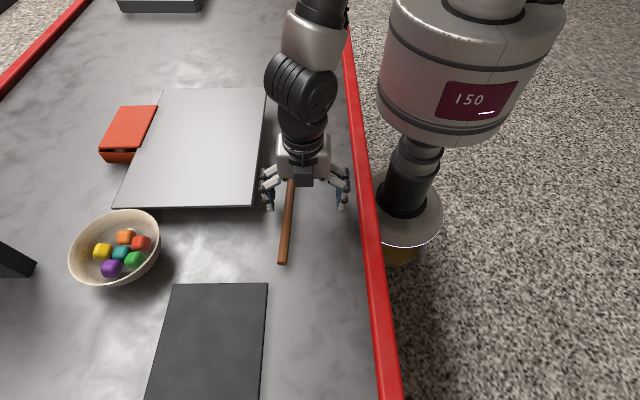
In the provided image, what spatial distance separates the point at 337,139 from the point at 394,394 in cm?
52.0

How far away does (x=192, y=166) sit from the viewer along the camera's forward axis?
2.040 feet

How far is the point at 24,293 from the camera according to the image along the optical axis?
51.7cm

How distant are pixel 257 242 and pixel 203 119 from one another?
32.7 centimetres

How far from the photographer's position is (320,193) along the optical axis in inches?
25.38

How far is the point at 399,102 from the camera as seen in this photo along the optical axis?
2.388ft

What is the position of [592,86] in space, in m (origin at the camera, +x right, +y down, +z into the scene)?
(2.046, -0.852, 2.329)

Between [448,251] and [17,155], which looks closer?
[17,155]

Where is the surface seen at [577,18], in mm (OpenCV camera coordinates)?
(2460, -1734, 2963)

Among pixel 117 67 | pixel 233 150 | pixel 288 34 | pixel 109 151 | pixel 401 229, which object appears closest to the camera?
pixel 288 34

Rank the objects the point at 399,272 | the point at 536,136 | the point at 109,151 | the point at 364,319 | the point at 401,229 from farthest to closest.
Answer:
1. the point at 536,136
2. the point at 399,272
3. the point at 401,229
4. the point at 109,151
5. the point at 364,319

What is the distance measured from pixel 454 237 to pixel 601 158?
1.181 m

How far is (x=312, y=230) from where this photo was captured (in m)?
0.593

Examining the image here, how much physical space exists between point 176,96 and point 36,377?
0.597 meters

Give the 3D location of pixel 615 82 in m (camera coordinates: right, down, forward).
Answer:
(2.251, -0.895, 2.362)

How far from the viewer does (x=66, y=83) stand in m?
0.853

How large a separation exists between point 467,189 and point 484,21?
130.6cm

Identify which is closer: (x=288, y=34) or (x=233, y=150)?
(x=288, y=34)

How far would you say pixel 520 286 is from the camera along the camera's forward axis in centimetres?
142.2

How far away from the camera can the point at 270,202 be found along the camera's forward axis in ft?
1.876

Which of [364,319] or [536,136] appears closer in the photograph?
[364,319]

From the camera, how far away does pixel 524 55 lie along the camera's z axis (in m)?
0.570

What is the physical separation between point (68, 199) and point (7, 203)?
0.117 meters
